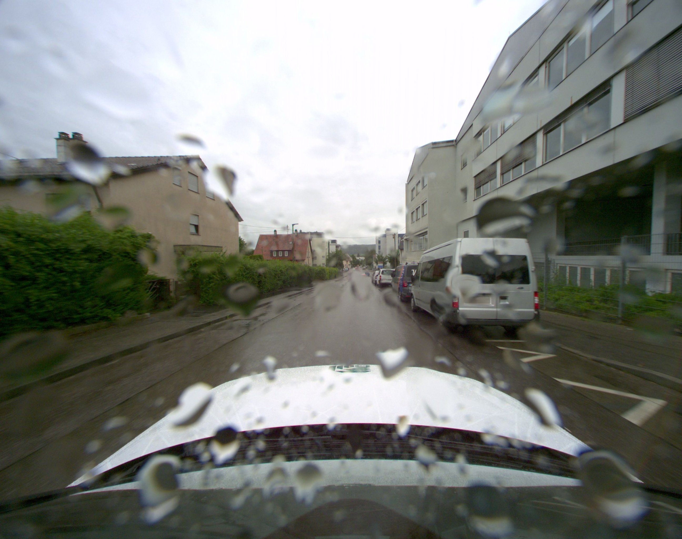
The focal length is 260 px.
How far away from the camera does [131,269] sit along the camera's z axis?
7.16 metres

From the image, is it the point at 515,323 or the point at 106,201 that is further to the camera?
the point at 106,201

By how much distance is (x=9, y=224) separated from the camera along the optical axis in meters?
4.56

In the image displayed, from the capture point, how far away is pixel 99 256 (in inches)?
237

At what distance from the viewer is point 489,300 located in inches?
222

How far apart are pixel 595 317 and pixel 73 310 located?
13334mm

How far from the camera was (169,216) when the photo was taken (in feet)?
46.5

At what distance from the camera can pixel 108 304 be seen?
6757 millimetres

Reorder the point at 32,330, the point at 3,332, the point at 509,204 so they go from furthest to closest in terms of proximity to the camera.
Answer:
the point at 509,204 → the point at 32,330 → the point at 3,332

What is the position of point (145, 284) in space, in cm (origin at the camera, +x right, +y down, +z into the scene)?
(-608, 48, 773)

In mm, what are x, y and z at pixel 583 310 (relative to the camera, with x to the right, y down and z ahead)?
(7018, 1248, 7526)

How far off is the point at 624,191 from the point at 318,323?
1859 centimetres

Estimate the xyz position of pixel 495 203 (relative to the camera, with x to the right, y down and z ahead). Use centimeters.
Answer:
(1088, -463, 1860)

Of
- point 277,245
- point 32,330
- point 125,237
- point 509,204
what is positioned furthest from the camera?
point 277,245

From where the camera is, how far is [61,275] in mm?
5305

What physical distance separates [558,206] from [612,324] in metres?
13.6

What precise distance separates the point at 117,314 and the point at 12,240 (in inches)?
110

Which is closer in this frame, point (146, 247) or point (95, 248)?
point (95, 248)

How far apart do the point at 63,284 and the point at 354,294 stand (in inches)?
552

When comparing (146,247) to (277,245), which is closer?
(146,247)

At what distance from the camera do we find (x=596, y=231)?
1662 cm

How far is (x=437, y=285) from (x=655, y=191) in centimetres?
1101

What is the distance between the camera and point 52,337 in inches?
212
